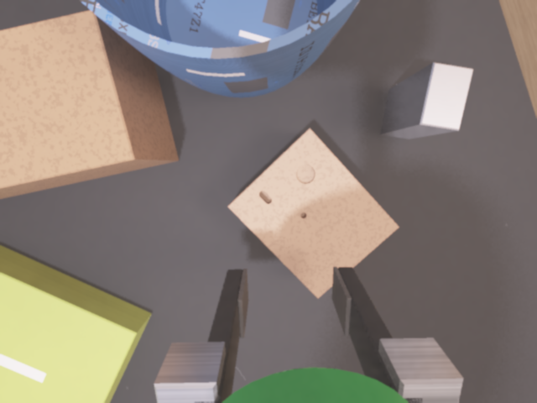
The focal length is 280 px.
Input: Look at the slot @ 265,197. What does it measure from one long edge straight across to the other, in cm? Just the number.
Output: 0.5
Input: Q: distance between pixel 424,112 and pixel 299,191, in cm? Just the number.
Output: 8.5
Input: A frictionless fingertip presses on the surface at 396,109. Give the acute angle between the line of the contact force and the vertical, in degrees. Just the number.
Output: 90
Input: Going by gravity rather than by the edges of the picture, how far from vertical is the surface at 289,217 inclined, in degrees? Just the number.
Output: 90
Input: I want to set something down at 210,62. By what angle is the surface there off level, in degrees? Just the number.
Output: 90
